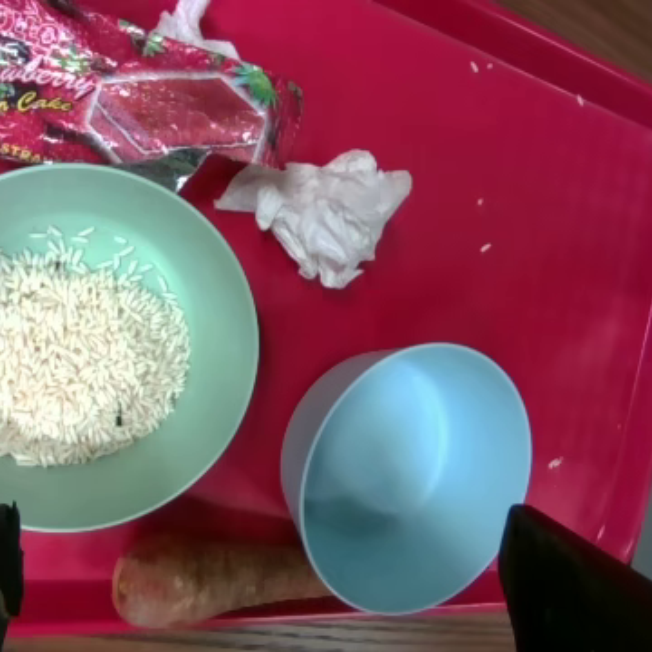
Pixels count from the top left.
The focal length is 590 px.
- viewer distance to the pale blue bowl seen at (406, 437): 29.5 centimeters.
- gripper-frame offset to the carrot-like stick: Left: 3.0 centimeters, down: 11.2 centimeters, forward: 8.7 centimeters.
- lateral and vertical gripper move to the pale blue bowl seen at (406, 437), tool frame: Right: 7.1 centimeters, down: 10.7 centimeters.
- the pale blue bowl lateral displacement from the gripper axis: Right: 7.1 centimeters.
